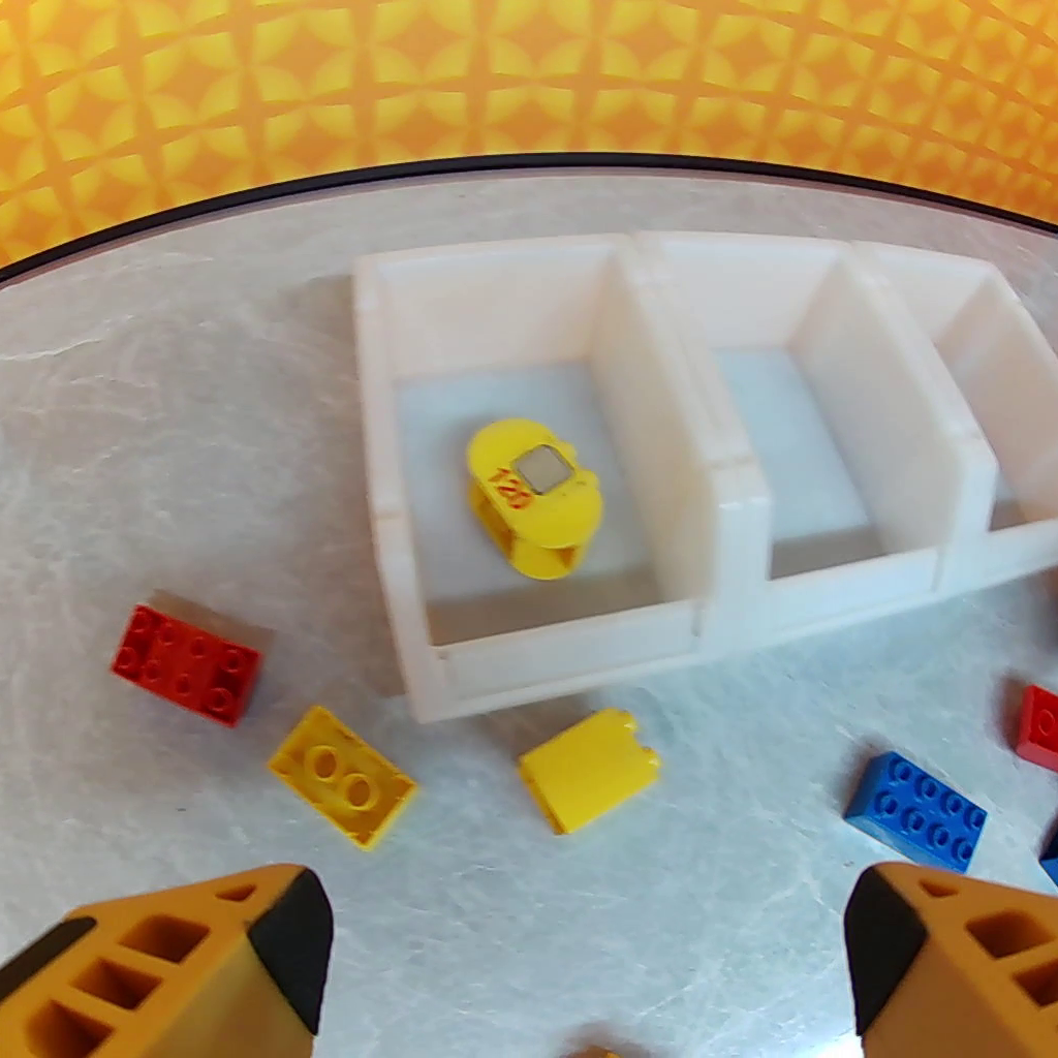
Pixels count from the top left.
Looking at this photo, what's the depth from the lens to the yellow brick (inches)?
9.1 in
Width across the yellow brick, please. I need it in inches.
1.7 in
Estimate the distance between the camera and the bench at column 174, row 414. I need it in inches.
12.0 in
